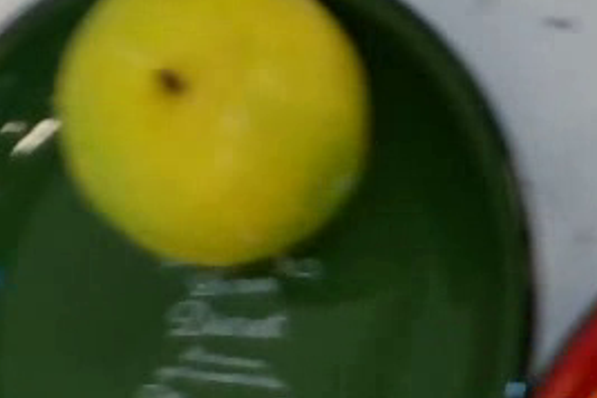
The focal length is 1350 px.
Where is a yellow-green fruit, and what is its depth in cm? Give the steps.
Position in the image: (211, 88)
Edges: (106, 218), (319, 4)
Apparent span = sqrt((319 - 106)^2 + (218 - 4)^2) = 302 px
True span ≈ 8.3 cm
Depth = focal length * true span / apparent span = 1350 * 8.3 / 302 = 37.1 cm
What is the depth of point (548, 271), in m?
0.393
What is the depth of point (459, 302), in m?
0.394
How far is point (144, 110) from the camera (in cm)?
35.7
